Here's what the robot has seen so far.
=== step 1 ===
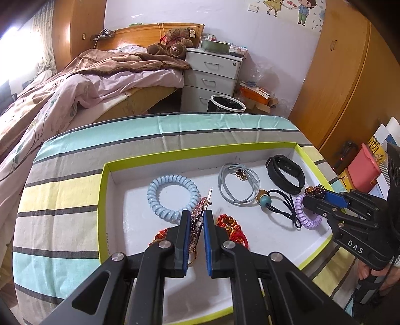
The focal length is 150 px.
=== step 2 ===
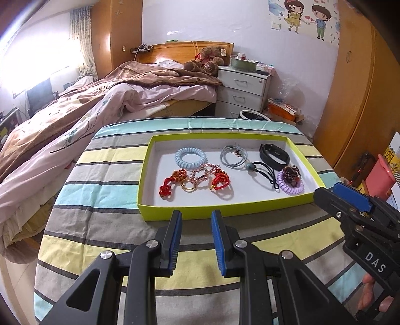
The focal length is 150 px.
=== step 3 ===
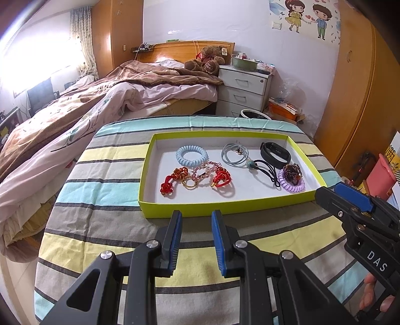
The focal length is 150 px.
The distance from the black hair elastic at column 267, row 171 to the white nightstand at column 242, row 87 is 1.053 m.
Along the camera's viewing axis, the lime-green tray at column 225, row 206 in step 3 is 0.171 m out.
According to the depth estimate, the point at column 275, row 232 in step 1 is 0.148 m from the camera.
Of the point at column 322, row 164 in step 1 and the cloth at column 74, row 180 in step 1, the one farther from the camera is the point at column 322, row 164 in step 1.
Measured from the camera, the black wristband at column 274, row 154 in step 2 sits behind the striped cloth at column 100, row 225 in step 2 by 0.118 m.
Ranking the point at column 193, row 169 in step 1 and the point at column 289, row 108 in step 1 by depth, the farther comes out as the point at column 289, row 108 in step 1.
